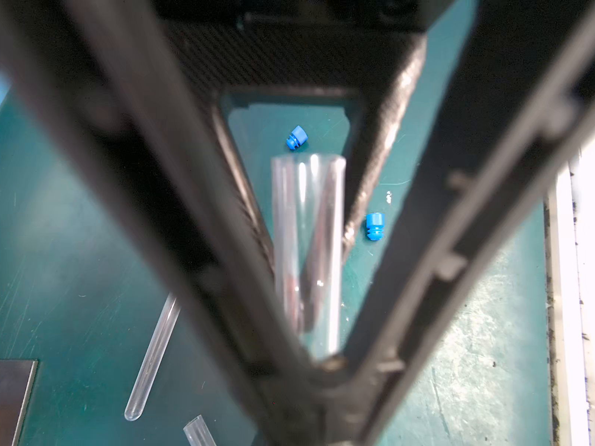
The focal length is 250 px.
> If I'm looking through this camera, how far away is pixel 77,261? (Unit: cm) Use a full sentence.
The photo places pixel 77,261 at a depth of 27.5 centimetres.
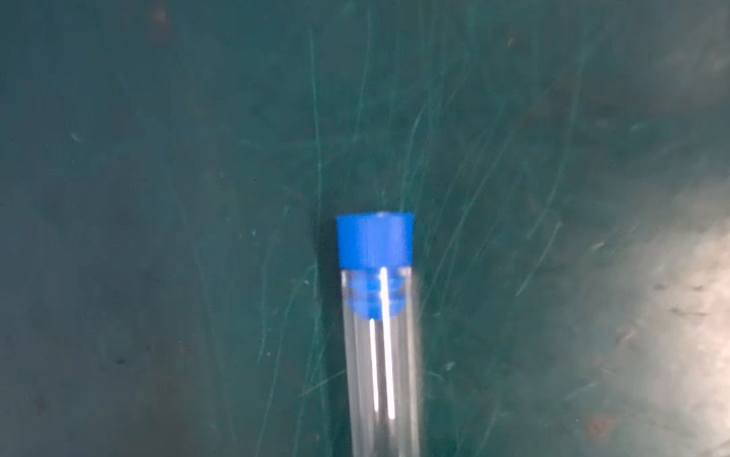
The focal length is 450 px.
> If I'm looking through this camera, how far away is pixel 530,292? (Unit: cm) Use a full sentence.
The photo places pixel 530,292 at a depth of 9.8 centimetres.
